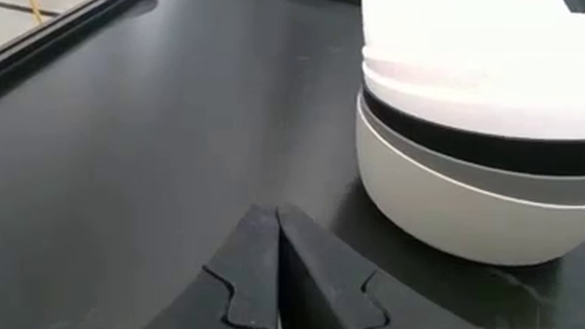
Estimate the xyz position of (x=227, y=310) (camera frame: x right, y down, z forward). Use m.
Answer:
(-0.008, 0.018, 0.063)

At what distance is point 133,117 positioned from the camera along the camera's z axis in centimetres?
39.3

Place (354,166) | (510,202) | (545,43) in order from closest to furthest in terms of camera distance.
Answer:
(545,43) < (510,202) < (354,166)

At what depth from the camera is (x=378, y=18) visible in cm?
25.8

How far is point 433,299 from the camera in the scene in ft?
0.947

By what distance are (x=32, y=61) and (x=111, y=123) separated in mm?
134

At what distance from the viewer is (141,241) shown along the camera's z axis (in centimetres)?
28.7

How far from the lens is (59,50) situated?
1.549 feet

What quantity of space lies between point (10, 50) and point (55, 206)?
0.213 m

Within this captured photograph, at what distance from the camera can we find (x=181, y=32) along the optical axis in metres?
0.546

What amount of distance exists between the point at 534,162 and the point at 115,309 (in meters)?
0.207

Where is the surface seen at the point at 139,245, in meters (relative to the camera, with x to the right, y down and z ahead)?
(-0.086, 0.045, 0.285)

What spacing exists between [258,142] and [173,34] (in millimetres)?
221

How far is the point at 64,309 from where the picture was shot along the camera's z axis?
0.243 meters

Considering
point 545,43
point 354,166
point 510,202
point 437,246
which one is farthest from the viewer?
point 354,166

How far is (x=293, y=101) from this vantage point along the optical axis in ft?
1.474

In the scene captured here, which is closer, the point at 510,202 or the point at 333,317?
the point at 333,317

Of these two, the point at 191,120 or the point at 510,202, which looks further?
the point at 191,120

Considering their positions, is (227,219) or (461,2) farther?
(227,219)

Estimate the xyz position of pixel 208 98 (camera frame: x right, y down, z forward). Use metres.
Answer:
(-0.072, -0.056, 0.433)

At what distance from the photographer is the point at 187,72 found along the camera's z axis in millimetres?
468

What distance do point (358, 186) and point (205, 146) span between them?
4.43 inches

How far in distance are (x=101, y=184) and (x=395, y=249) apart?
18.6 centimetres
